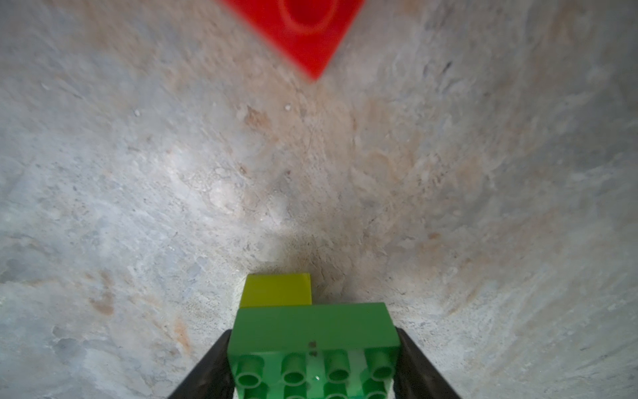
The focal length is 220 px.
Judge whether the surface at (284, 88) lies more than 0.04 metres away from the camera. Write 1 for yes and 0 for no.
1
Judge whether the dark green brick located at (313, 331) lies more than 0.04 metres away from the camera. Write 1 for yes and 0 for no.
1
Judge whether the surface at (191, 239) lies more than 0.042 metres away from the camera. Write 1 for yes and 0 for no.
1
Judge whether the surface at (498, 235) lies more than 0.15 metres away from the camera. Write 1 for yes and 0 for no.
0
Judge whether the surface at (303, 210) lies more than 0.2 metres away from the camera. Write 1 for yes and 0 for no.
0
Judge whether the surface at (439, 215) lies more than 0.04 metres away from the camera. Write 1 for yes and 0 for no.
1
